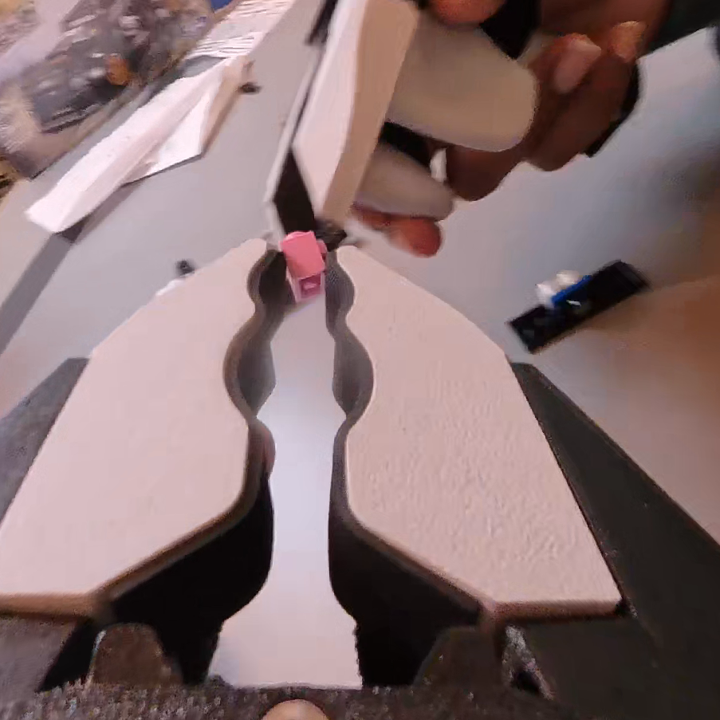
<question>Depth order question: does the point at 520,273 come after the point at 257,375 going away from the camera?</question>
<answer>yes</answer>
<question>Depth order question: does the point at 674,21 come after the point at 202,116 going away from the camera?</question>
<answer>no</answer>
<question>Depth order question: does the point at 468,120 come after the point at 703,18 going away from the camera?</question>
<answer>no</answer>
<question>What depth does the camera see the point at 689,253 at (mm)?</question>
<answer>239mm</answer>
